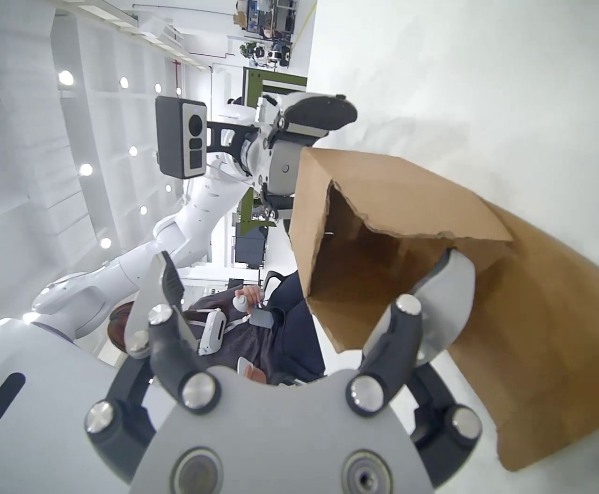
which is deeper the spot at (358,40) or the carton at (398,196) spot at (358,40)
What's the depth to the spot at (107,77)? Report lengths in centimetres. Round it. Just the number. 430
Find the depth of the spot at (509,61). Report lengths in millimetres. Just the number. 88
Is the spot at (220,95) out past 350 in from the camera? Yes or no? no
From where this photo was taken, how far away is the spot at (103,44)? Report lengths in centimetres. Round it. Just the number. 405
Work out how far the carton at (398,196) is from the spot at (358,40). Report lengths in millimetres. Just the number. 264
